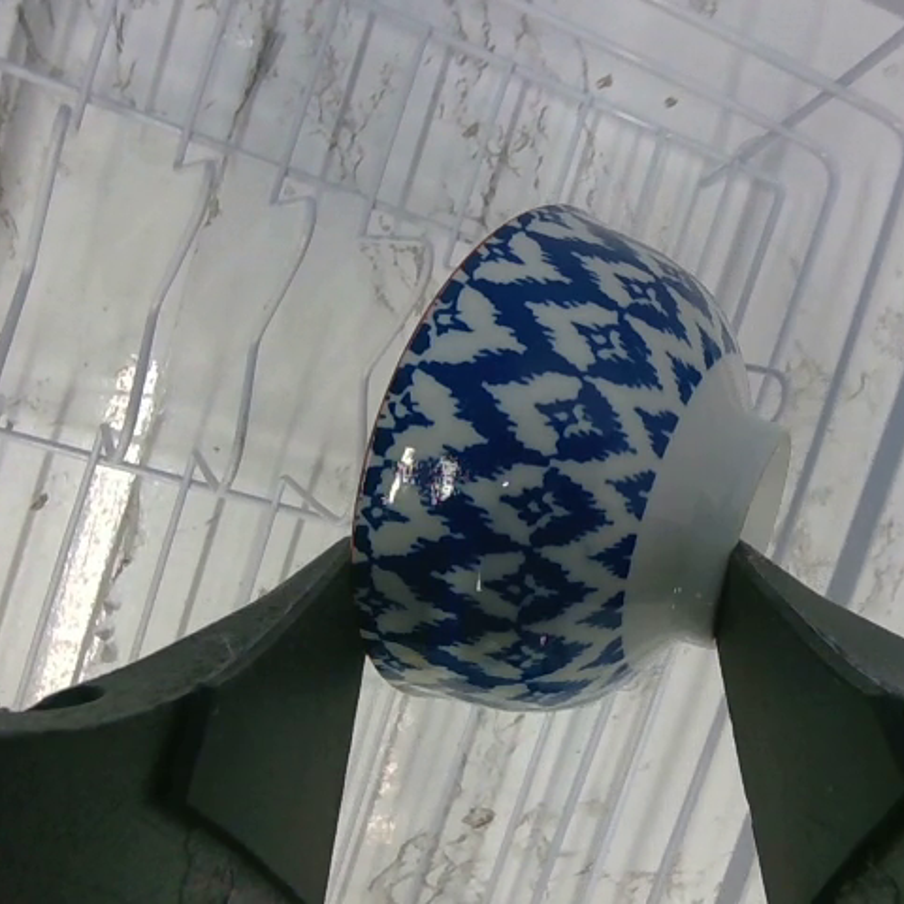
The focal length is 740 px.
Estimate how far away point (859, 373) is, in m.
0.32
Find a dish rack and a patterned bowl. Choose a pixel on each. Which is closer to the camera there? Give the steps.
Dish rack: at (219, 198), depth ≈ 26.0 cm
Patterned bowl: at (575, 456), depth ≈ 11.9 cm
Depths: 11.9 < 26.0
Answer: patterned bowl
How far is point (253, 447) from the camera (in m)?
0.27
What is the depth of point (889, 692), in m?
0.07
